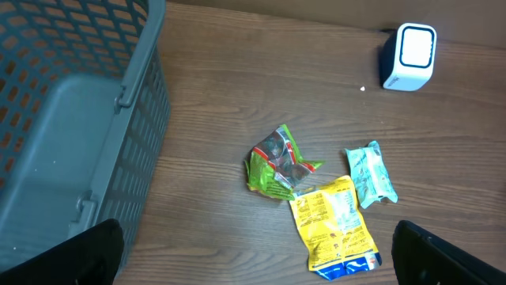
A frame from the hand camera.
By how much, and which way, is the printed packet at (278,169) off to the side of the gripper (centimetres)?
Answer:
About 4.4 cm to the right, I think.
Does the TCP fall short of the printed packet at (278,169) after 50 cm along its heading? Reply YES or NO.
Answer:
NO
